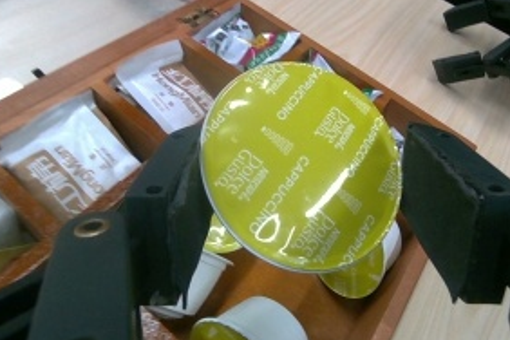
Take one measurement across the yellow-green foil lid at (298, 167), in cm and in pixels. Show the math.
Physical size ≈ 4.8 cm
Edge pixels: (203, 167), (398, 167)
Size in the image = 398 − 203 = 195 px
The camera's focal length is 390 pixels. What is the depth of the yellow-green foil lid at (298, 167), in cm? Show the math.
Depth = focal length × physical size / size in the image = 390 × 4.8 / 195 = 9.6 cm
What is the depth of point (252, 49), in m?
0.26
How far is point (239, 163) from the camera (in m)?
0.09
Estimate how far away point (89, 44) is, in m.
0.29
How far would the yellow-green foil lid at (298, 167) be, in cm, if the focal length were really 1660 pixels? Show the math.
Depth = focal length × physical size / size in the image = 1660 × 4.8 / 195 = 40.9 cm
